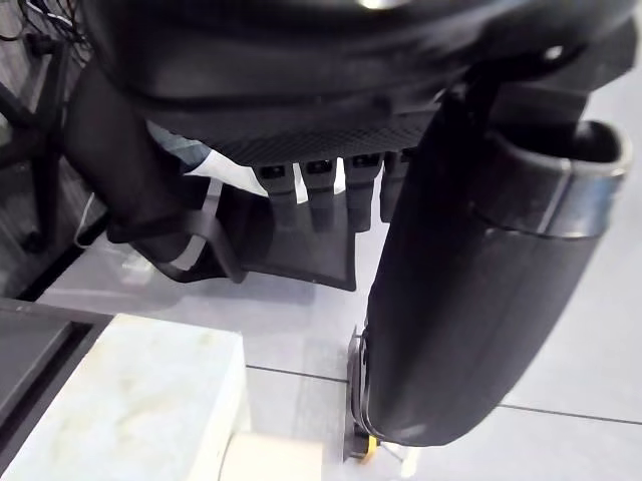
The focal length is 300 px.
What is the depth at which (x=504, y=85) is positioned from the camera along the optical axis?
4.3 cm

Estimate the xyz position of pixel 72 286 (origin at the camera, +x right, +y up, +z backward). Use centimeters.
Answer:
(-80.8, -10.3, -91.9)

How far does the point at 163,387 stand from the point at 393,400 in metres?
0.35

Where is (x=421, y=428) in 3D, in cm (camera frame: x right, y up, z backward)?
(2.0, -4.1, -7.1)

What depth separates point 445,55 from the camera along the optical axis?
0.04 meters

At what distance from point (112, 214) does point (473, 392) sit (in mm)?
764

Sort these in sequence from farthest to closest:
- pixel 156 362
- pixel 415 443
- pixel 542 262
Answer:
1. pixel 156 362
2. pixel 415 443
3. pixel 542 262

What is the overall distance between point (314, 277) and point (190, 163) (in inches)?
17.30

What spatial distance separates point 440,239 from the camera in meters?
0.05

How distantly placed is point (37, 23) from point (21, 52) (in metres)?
0.10

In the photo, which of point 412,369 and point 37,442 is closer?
point 412,369

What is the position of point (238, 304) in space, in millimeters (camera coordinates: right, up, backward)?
(-327, -171, -998)

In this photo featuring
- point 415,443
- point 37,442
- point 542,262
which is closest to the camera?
point 542,262

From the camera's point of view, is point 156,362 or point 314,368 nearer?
point 156,362

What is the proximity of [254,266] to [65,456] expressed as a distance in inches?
23.74

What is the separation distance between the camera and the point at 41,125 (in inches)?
29.66

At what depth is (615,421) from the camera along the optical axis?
0.81 meters

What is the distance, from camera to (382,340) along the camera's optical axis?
0.07 m

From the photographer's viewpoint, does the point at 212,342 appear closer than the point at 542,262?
No

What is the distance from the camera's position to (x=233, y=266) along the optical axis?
796 mm

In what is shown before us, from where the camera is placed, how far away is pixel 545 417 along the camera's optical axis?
0.81m

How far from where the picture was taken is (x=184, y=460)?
0.946 feet

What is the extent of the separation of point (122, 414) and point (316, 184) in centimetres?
32.5
